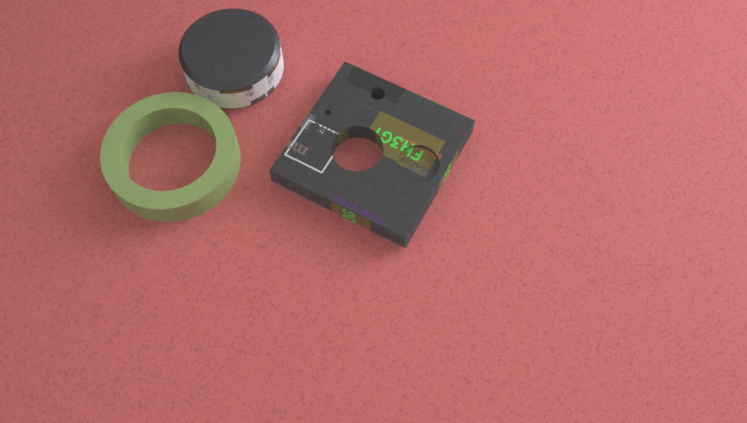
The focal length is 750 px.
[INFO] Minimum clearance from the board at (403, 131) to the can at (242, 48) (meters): 0.043
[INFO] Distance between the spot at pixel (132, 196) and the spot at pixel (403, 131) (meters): 0.218
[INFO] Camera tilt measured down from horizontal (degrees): 64
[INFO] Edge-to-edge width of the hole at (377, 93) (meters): 0.012
